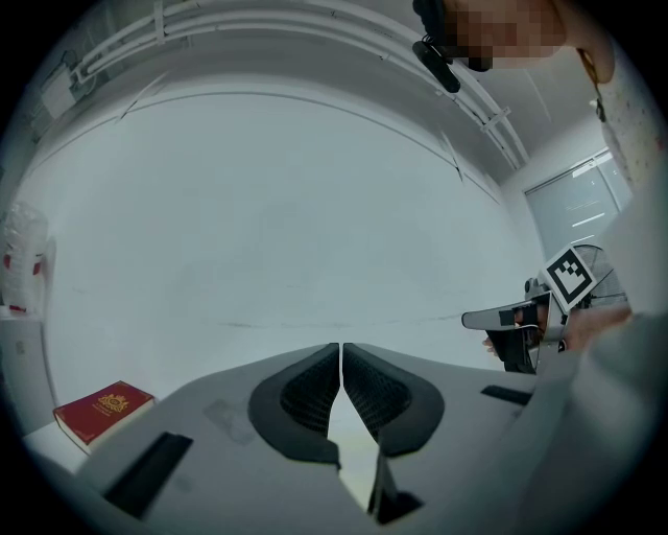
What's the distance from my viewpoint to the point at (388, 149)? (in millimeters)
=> Around 696 mm.
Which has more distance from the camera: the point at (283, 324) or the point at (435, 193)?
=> The point at (435, 193) is farther.
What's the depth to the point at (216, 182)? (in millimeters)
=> The depth is 395 mm.
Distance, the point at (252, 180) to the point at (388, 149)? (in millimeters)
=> Somewhere around 693 mm.
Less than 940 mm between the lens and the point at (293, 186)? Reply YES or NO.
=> YES
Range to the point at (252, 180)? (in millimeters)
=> It's 436 mm away.
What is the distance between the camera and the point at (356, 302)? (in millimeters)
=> About 463 mm.
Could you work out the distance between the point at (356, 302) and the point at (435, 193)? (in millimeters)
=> Somewhere around 761 mm.
